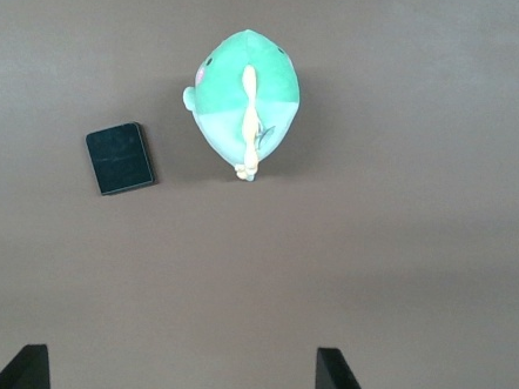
Query: in my own camera frame should I move up or down so I'm pointing straight at the plush dinosaur located at (243, 100)
Result: Up.
Query: left or right of the jaws: the plush dinosaur located at (243, 100)
Result: Right.
Query: how far ahead of the gripper tips is the plush dinosaur located at (243, 100) along its axis
I need it in cm.
Result: 26.4 centimeters.
